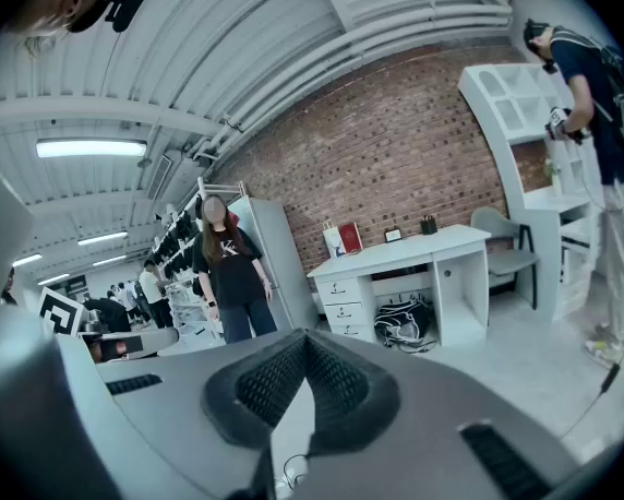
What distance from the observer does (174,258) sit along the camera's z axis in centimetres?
207.0

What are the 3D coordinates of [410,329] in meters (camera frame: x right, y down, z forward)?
(0.668, 0.529, 0.958)

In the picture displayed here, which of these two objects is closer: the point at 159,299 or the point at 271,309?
the point at 271,309

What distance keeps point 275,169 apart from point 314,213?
2.406ft

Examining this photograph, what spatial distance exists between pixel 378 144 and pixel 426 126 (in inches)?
18.36

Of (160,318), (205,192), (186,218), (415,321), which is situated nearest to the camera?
(415,321)

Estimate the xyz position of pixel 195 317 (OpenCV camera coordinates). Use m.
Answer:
(-1.997, 1.161, 2.352)

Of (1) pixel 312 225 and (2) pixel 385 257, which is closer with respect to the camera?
(2) pixel 385 257

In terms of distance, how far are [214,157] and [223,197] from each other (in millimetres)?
703

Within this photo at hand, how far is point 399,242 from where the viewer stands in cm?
126.3

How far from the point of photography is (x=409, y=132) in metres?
1.148

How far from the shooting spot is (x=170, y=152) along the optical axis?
1.726 metres

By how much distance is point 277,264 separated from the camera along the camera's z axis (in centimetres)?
145.1

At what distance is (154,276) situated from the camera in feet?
8.385

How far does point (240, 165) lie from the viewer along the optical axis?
204.4 centimetres

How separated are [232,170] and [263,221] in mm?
1344

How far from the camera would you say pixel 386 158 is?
129.3 cm

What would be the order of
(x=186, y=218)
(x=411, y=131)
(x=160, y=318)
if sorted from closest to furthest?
(x=411, y=131) < (x=186, y=218) < (x=160, y=318)

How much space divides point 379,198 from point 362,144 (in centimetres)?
52.6

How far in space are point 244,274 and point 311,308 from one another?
1.019 m

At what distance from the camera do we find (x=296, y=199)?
5.822 ft

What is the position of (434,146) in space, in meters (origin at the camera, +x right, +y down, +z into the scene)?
(1.046, -0.873, 1.086)

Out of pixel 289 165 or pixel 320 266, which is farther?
pixel 289 165
